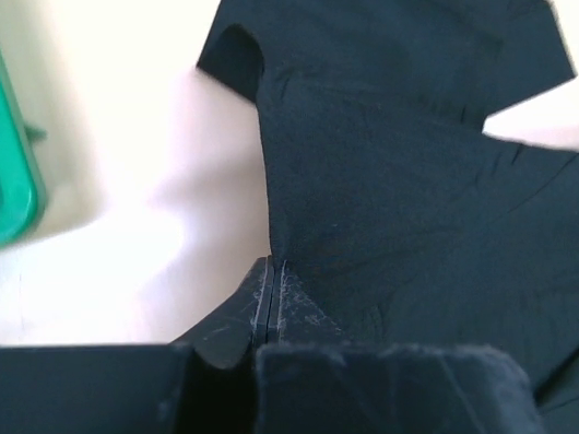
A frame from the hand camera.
[request] whether the point at column 513, row 169 is farther from the viewer than the point at column 389, row 364
Format: JSON
[reply] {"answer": true}
[request] Give the pixel coordinates of a black cloth. Format: JSON
[reply] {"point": [411, 171]}
[request] The point at column 327, row 25 and the point at column 329, row 267: distance (millimeters)? Format: JSON
[reply] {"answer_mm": 135}
